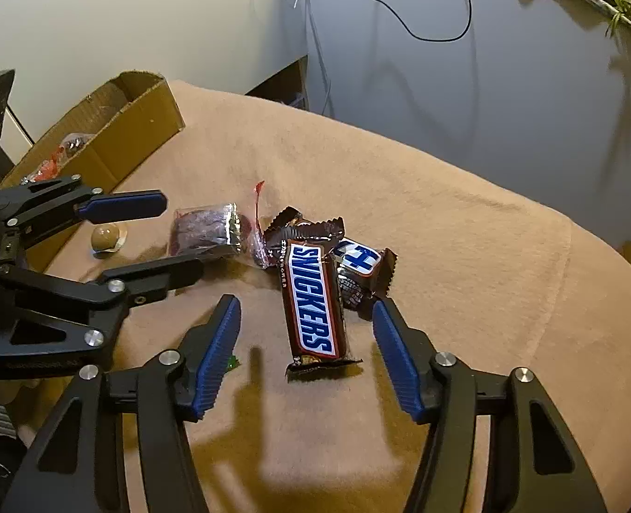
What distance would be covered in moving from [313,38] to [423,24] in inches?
11.24

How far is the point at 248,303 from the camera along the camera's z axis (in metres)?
0.166

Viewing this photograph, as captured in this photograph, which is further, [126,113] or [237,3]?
[237,3]

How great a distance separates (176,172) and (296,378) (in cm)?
20.1

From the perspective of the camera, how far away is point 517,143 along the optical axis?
470 mm

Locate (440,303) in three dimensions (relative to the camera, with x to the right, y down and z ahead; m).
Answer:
(0.072, 0.028, 0.153)

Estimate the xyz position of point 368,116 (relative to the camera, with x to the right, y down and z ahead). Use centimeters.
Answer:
(14.0, -36.1, 67.3)

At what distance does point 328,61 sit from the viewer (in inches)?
23.28

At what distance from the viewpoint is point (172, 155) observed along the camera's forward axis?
0.800 feet

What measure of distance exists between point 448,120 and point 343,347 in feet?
1.999

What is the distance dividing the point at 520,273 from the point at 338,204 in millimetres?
134

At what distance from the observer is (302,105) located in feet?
2.427

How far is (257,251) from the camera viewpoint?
0.510 feet

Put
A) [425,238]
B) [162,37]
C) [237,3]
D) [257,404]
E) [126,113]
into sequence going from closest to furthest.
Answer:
[257,404] < [425,238] < [126,113] < [162,37] < [237,3]

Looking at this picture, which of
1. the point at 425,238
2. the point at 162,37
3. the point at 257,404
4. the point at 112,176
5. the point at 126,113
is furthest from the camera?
the point at 162,37

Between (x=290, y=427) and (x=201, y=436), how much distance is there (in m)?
0.052

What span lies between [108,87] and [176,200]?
262 mm

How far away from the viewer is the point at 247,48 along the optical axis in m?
0.458

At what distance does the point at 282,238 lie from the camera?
0.148 metres

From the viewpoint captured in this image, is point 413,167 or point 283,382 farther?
point 413,167

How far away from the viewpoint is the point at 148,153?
0.804 feet

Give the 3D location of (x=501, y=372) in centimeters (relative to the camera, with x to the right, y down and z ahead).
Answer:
(10.4, 6.7, 12.7)

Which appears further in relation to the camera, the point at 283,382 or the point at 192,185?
the point at 192,185
